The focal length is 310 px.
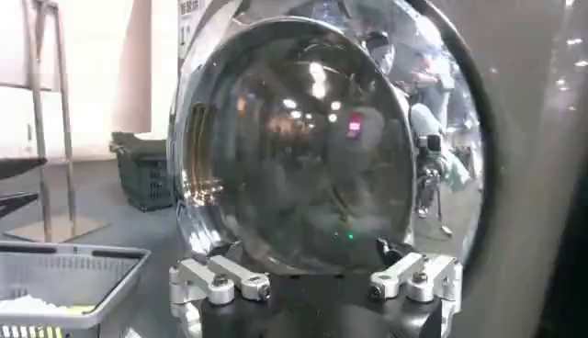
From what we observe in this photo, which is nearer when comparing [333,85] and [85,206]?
[333,85]

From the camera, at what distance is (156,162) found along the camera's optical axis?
5.549ft

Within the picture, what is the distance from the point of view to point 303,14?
0.390 metres

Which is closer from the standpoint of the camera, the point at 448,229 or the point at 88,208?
the point at 448,229

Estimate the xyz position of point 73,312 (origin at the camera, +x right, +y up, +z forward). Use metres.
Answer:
(-0.602, -0.370, 0.809)

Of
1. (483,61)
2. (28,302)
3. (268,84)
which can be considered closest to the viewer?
(483,61)

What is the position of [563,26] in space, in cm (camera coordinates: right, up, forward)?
(25.2, 14.1, 28.6)

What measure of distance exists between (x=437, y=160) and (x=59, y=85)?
5.781ft

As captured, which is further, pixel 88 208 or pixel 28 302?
pixel 88 208

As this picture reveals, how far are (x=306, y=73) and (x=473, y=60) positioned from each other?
0.699 feet

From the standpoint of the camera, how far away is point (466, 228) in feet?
1.100

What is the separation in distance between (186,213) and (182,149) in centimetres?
12.4

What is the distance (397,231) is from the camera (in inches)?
14.89

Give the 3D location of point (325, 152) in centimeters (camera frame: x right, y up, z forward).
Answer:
(4.1, 3.2, 44.7)

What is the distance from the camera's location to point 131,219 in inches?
64.85

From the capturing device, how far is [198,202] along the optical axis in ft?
1.925

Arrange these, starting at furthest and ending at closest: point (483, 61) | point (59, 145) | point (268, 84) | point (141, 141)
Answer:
point (59, 145), point (141, 141), point (268, 84), point (483, 61)

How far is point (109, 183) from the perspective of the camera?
231.8 centimetres

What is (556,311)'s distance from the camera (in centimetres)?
34.4

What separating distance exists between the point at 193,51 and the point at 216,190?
0.254 m

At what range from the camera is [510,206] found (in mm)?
329

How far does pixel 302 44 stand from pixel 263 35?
0.206ft

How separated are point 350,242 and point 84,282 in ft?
2.626
